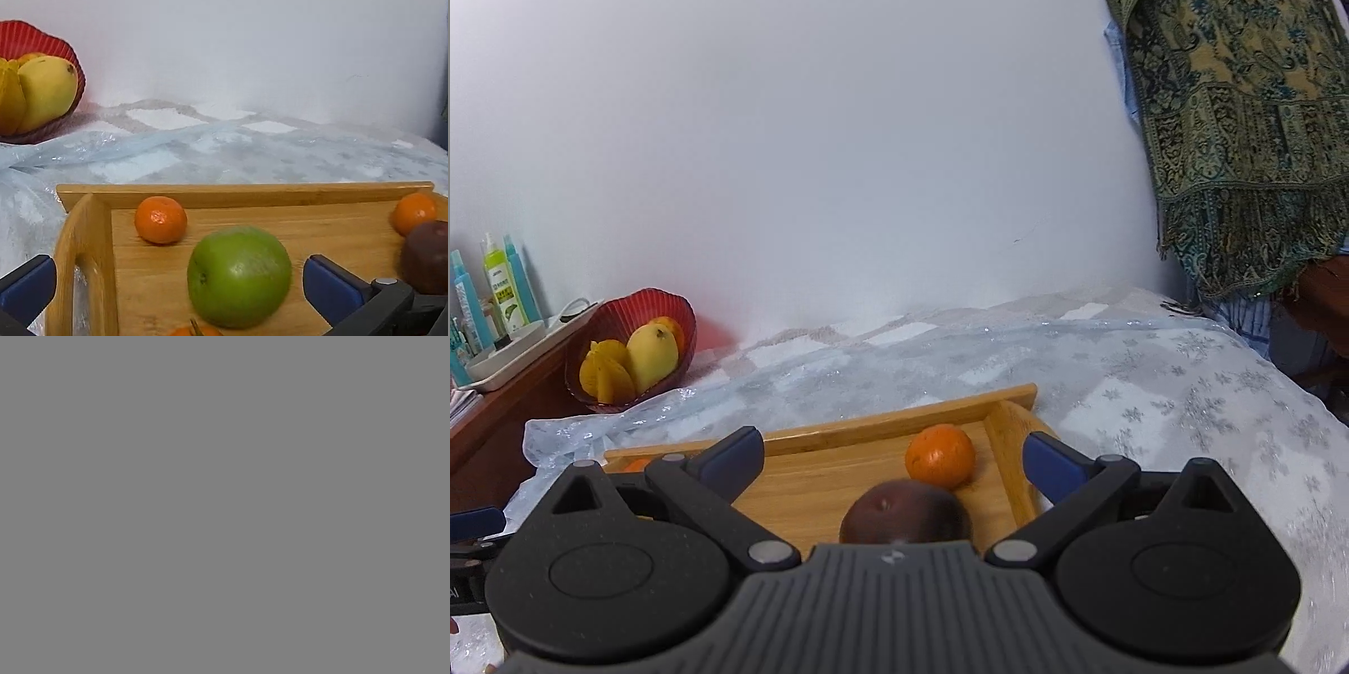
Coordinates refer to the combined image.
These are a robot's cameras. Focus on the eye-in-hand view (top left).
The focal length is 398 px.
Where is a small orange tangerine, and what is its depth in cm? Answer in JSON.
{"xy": [161, 219], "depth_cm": 27.2}
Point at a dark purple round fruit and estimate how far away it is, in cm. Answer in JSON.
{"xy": [438, 256], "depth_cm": 23.8}
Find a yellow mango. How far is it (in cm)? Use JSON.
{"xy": [47, 90], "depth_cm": 42.3}
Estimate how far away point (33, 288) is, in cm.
11.4
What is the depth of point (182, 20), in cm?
59.9
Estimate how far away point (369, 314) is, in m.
0.078
